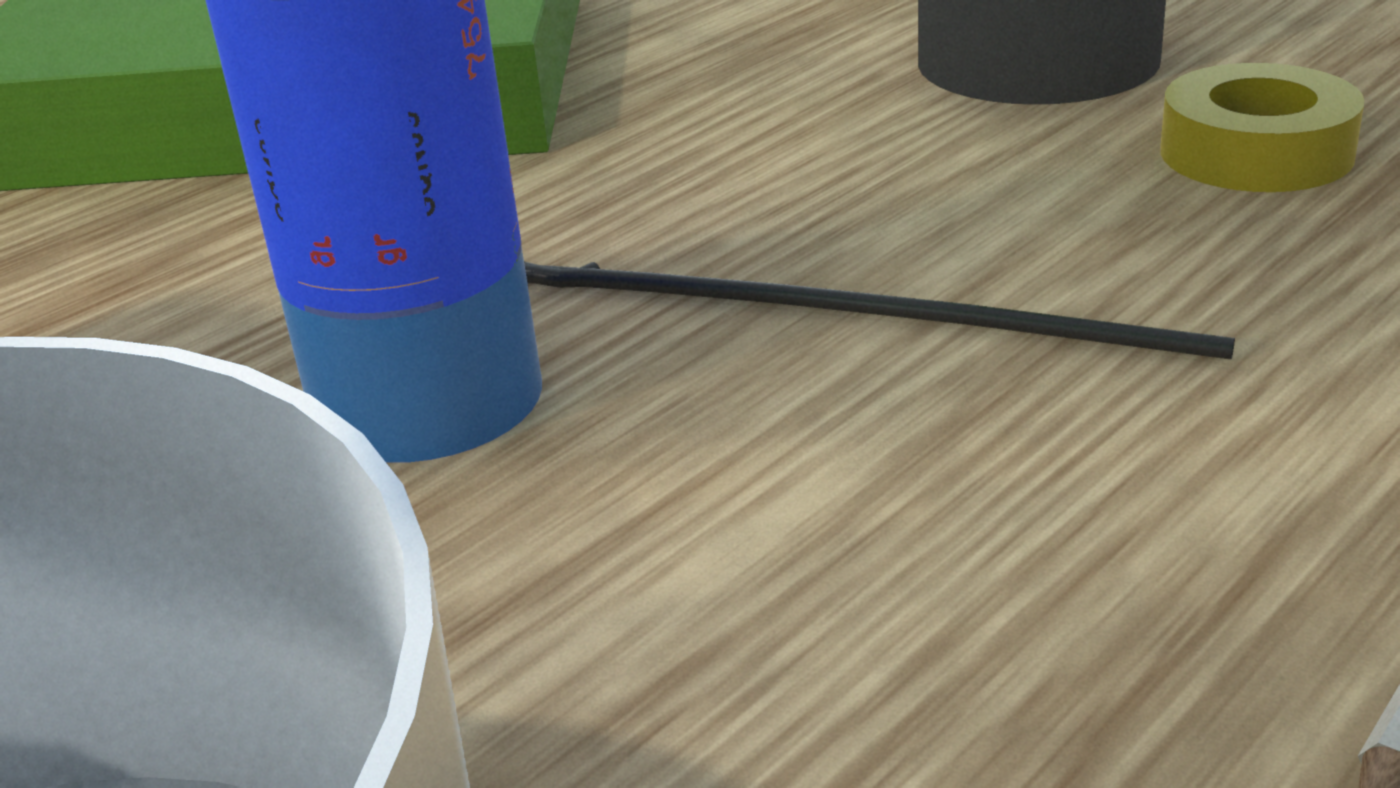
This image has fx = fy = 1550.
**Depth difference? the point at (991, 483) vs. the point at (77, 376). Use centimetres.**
The point at (991, 483) is farther by 11.0 cm.

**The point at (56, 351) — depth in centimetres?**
Somewhere near 24.1 cm.

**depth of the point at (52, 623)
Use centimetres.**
About 26.9 cm from the camera.

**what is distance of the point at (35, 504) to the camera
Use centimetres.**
It's 25.7 cm away.

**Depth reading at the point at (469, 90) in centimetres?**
Maybe 34.4 cm.

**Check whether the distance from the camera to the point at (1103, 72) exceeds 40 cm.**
Yes.

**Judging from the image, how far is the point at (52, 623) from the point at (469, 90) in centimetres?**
Around 14.4 cm, point to point.

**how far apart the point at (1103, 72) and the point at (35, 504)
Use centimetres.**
The distance is about 39.4 cm.

